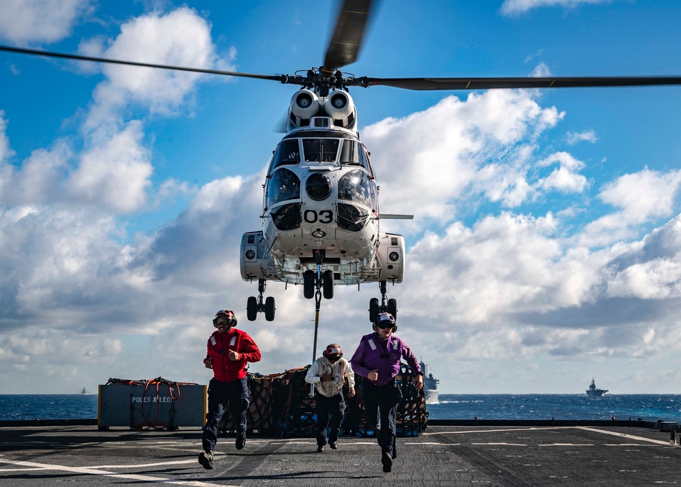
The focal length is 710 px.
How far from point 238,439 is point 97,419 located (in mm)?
10180

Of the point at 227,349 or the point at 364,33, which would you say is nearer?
the point at 227,349

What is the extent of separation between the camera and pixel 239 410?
931 cm

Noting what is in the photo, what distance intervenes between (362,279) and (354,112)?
491cm

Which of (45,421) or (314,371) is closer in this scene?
(314,371)

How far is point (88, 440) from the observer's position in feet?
42.4

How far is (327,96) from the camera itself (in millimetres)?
19375

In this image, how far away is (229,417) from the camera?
13.9 metres

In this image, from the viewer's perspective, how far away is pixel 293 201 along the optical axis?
16.3m

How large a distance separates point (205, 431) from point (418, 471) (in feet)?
8.56

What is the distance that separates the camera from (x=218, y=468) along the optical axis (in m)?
8.41

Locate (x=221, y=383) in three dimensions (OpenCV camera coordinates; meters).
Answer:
(-1.53, 1.80, 9.20)

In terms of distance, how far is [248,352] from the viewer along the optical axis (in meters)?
9.23

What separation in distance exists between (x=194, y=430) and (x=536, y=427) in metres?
8.18

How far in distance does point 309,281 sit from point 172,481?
11.4 metres

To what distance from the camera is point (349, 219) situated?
53.9ft

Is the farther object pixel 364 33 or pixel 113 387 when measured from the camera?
pixel 113 387

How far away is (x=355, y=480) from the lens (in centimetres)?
761

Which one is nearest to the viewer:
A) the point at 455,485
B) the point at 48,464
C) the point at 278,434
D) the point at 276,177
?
the point at 455,485

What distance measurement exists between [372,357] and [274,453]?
253cm

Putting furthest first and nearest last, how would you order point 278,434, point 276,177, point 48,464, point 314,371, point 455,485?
point 276,177, point 278,434, point 314,371, point 48,464, point 455,485

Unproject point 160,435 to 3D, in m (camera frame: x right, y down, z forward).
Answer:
(-3.65, 3.89, 14.50)

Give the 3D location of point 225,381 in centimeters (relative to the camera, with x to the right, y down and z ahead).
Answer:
(-148, 177, 920)
